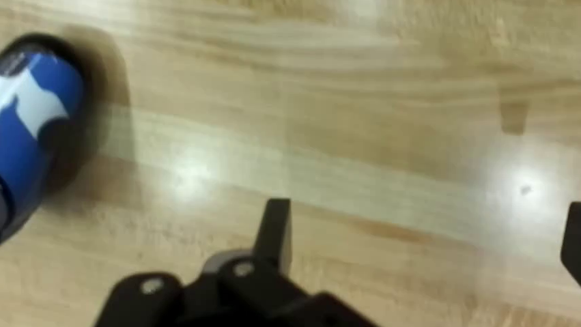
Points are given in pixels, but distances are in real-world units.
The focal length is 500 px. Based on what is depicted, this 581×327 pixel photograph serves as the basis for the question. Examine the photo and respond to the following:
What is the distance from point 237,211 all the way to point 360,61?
9.0cm

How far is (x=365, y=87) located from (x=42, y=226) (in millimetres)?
179

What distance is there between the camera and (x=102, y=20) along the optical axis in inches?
8.35

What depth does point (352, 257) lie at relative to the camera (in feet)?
0.752

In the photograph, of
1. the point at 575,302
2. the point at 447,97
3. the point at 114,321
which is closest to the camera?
the point at 114,321

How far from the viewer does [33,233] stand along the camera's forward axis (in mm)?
268

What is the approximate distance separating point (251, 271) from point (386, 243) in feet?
0.397

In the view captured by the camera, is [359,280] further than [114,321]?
Yes

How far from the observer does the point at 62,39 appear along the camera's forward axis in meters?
0.210

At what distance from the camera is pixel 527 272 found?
0.211 meters

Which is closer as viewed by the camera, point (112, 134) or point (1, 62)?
point (1, 62)

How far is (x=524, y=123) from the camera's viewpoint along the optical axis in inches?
7.35

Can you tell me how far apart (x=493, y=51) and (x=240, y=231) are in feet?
0.445

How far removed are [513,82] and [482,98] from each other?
13mm

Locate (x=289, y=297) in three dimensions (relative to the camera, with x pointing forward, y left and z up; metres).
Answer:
(0.100, 0.000, -0.027)

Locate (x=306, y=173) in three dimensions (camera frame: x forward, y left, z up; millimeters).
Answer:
(218, -7, -4)

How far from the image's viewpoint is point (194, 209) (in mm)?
239

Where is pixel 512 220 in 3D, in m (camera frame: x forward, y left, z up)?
(0.203, -0.094, -0.024)

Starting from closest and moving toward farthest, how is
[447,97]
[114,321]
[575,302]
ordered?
[114,321]
[447,97]
[575,302]

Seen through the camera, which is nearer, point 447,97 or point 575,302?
point 447,97

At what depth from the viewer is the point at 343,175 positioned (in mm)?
214

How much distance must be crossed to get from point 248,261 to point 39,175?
0.432 feet

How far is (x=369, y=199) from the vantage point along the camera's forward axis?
0.707 ft
